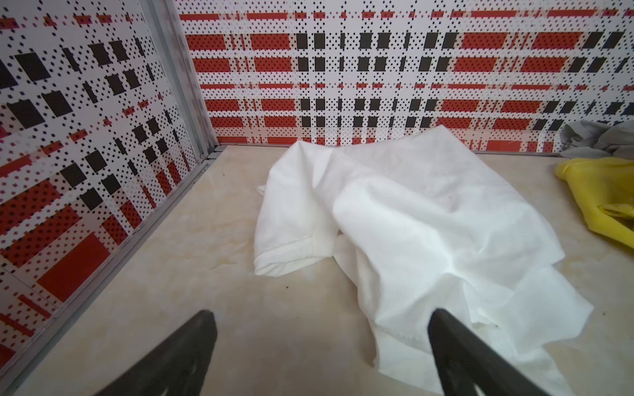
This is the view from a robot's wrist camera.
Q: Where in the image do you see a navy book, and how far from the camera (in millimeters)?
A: navy book not found
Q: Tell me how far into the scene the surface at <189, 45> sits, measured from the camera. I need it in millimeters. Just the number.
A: 401
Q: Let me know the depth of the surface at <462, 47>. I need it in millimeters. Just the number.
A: 380
